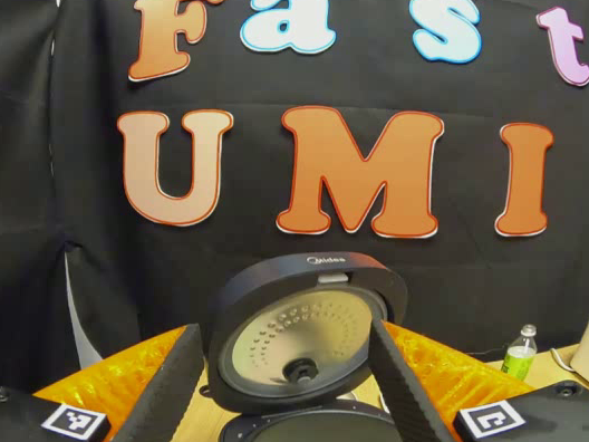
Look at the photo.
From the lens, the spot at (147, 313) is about 95.9 cm away.
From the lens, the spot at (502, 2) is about 64.5 cm away.
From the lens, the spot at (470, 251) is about 75.4 cm away.
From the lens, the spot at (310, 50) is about 74.1 cm away.
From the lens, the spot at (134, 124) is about 81.3 cm away.
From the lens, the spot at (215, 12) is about 75.2 cm away.
